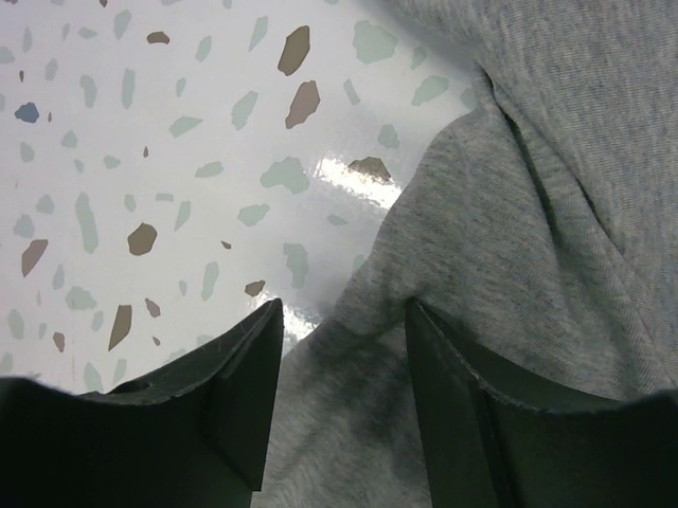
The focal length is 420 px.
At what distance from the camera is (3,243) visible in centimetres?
23.6

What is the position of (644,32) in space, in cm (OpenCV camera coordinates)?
(7.3, -5.6, 10.1)

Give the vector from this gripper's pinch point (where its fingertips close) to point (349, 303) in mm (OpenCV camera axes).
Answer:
(2, -3, 2)

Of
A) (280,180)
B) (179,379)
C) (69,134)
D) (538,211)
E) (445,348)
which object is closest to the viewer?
(179,379)

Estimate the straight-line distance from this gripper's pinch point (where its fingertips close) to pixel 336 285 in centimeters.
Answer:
1.7

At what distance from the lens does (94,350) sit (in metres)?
0.211

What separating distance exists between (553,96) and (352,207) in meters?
0.079

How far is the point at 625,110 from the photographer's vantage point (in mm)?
104

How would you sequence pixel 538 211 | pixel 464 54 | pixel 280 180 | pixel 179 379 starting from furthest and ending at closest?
pixel 280 180 > pixel 464 54 > pixel 538 211 > pixel 179 379

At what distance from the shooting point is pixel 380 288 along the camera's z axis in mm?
144

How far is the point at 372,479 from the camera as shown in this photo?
14.9 cm

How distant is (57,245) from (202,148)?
105mm

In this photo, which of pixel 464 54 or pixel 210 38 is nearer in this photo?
pixel 464 54

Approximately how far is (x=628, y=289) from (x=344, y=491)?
0.384ft

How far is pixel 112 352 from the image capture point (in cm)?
20.7

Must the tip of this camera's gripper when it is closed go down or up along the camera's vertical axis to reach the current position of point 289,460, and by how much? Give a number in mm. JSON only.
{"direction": "down", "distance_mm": 60}

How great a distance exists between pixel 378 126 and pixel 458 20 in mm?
51

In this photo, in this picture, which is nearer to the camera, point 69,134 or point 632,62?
point 632,62

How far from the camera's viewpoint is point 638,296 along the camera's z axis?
0.112 meters

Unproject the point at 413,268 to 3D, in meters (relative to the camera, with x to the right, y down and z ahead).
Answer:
(0.022, 0.003, 0.139)

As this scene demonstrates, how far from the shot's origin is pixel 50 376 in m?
0.223

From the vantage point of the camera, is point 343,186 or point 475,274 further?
point 343,186

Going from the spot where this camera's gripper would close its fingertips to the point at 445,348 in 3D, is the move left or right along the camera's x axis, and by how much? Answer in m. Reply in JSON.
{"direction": "right", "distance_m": 0.025}

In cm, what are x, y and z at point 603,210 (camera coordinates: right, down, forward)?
(6.9, -1.4, 11.1)

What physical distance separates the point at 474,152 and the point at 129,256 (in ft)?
0.546

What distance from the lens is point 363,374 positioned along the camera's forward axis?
151mm

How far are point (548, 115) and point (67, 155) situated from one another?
22.9 centimetres
